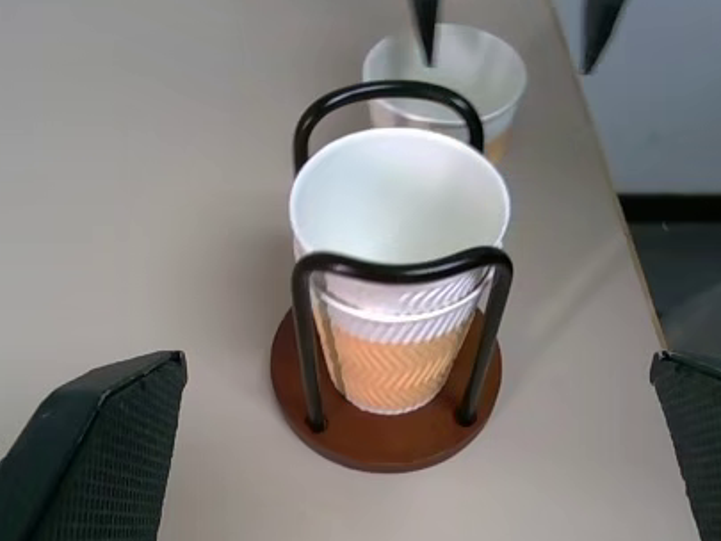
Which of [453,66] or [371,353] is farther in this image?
[453,66]

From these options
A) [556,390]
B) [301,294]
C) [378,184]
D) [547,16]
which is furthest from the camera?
[547,16]

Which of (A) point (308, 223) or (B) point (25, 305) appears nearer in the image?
(A) point (308, 223)

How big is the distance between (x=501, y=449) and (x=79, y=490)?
25.4 centimetres

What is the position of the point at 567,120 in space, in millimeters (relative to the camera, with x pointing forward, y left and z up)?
(423, -122, 88)

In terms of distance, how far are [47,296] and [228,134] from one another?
0.461ft

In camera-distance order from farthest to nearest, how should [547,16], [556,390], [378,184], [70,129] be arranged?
[547,16]
[70,129]
[556,390]
[378,184]

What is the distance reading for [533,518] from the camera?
0.280 m

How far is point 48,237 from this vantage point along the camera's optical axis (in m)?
0.370

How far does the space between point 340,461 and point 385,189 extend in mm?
114

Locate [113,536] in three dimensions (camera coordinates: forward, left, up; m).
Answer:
(0.073, 0.027, -0.029)

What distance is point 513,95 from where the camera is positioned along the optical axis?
32.6 centimetres

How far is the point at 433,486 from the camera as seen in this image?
0.943 feet

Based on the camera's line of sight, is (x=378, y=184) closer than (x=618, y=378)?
Yes

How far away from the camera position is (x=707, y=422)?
8.9cm

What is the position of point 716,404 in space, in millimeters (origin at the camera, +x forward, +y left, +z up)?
(87, -45, -17)

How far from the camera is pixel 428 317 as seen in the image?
0.227 meters

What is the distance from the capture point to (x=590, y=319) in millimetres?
338

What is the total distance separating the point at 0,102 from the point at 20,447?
1.420ft

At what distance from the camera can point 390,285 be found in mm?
215

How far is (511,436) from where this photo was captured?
301 millimetres

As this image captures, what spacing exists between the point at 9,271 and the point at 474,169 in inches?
9.72

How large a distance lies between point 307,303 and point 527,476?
0.129 metres
